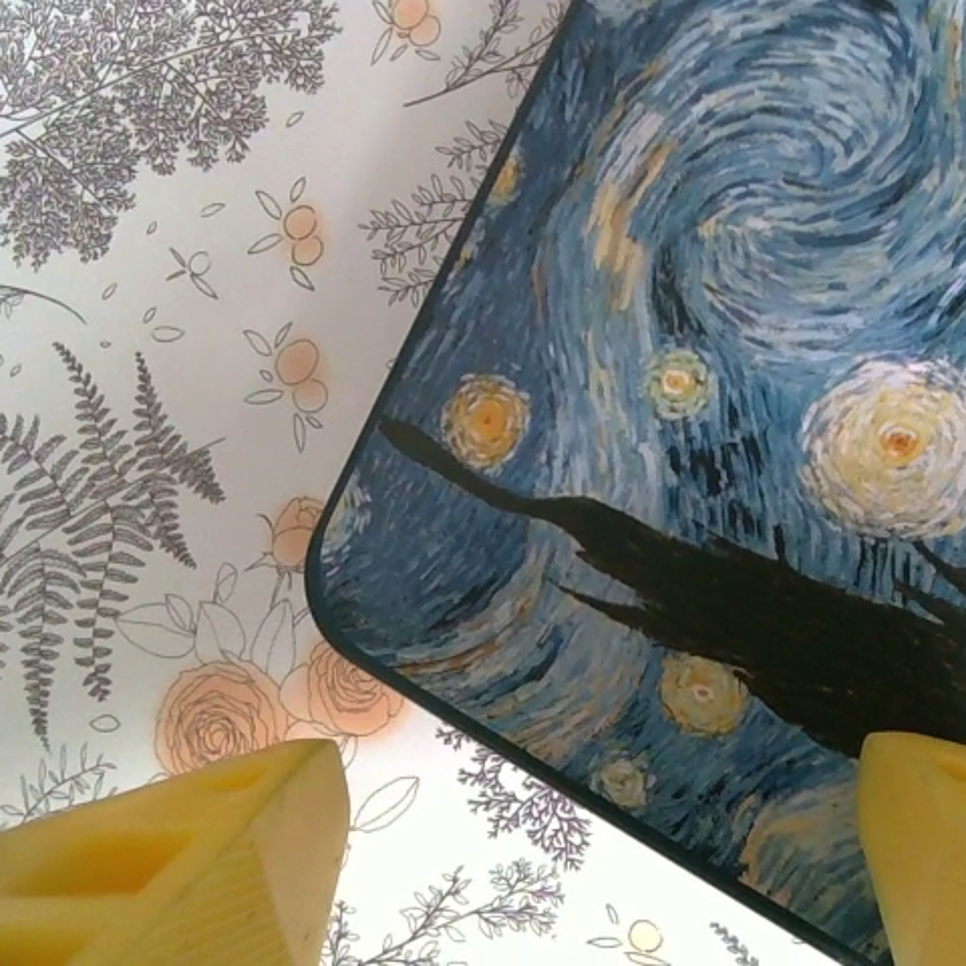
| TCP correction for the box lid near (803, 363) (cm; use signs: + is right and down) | (+3, -4) |
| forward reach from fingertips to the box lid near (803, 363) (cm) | 3 |
